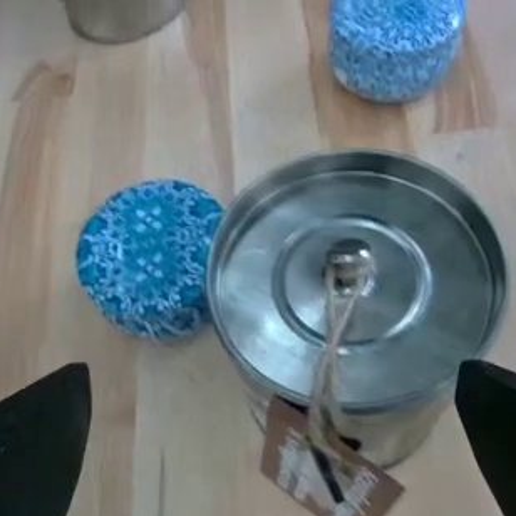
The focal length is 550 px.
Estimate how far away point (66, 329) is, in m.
0.24
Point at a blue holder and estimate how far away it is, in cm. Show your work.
Pixel: (394, 36)
Edges: (330, 51), (458, 51)
Apparent size = 458 - 330 = 128 px
True size ~ 5.8 cm
Depth = focal length * true size / apparent size = 550 * 5.8 / 128 = 24.9 cm
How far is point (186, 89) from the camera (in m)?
0.30
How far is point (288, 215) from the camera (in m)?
0.16
